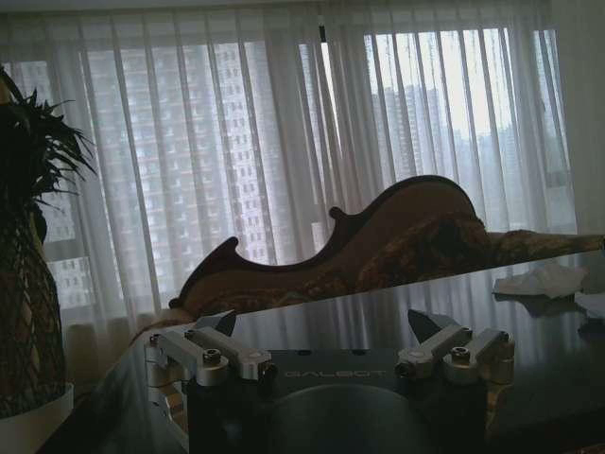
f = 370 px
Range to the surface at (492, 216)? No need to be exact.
Roughly 2.7 m
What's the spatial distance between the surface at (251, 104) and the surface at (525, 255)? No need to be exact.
Roughly 1.8 m
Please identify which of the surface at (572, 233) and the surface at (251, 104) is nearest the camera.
The surface at (251, 104)
